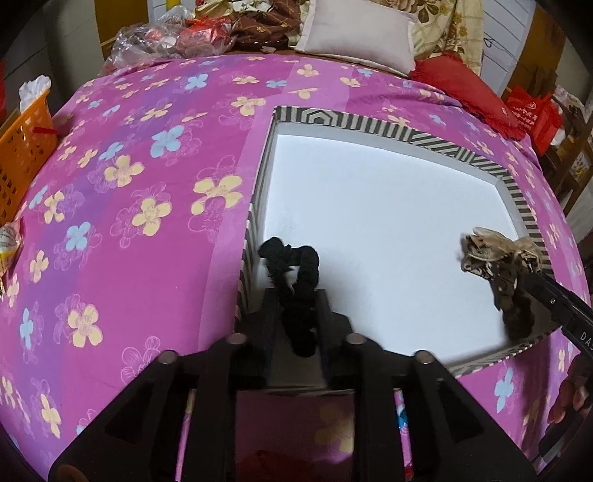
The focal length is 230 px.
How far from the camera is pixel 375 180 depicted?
0.657 ft

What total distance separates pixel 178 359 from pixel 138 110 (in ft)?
1.24

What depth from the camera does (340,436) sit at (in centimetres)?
10.0

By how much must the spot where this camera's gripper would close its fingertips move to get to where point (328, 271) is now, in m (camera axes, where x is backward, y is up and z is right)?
(-0.023, 0.015, 0.024)

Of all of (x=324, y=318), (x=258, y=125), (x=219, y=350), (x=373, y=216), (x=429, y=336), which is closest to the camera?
(x=219, y=350)

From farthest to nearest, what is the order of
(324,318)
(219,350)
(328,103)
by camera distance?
(328,103), (324,318), (219,350)

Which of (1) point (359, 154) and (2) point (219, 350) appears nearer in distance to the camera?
(2) point (219, 350)

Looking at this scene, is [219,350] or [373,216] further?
[373,216]

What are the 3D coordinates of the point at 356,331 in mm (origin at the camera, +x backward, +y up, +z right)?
(-135, -57, 41)

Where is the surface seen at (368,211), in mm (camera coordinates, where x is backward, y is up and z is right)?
(-182, 26, 62)

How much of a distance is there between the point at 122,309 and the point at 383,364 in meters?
0.17

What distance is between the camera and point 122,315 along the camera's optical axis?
123 mm

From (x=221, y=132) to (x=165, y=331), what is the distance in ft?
0.65

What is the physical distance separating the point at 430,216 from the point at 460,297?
8.0 centimetres

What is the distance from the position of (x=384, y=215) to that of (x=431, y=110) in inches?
13.41

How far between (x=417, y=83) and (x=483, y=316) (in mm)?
495

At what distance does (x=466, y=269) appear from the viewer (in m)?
0.16

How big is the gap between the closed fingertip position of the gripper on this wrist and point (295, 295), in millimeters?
14

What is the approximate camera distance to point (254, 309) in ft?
0.44

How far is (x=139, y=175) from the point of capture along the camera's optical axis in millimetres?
185

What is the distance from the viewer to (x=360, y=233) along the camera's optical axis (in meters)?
0.17

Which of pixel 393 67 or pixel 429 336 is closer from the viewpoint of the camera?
pixel 429 336

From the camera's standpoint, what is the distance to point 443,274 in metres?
0.16

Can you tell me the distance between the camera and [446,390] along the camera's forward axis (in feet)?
0.16

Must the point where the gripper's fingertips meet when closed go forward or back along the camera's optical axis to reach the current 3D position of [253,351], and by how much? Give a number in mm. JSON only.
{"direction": "back", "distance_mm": 55}

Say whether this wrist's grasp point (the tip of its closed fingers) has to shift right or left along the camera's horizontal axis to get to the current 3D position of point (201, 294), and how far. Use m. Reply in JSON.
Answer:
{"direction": "left", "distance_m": 0.060}

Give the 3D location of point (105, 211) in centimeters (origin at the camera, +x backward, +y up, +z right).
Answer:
(-16.3, 3.0, -18.0)
